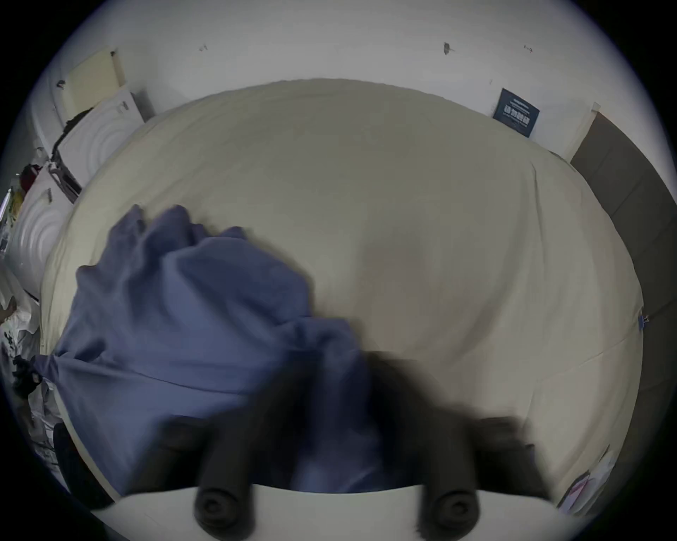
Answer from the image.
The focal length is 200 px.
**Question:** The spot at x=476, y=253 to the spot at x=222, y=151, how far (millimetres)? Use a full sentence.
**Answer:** A string stretched from the spot at x=476, y=253 to the spot at x=222, y=151 would measure 295 millimetres.

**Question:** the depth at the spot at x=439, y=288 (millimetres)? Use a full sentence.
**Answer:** Measured from the camera, the spot at x=439, y=288 is 125 millimetres away.

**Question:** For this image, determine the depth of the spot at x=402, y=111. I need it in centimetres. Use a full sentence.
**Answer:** The camera sees the spot at x=402, y=111 at a depth of 25.8 centimetres.

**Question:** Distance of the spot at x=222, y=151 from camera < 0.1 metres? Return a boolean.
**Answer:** False

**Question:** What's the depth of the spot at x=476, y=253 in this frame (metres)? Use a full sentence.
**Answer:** The range from the camera to the spot at x=476, y=253 is 0.137 metres.

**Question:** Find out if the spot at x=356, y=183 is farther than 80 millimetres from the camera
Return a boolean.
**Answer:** True

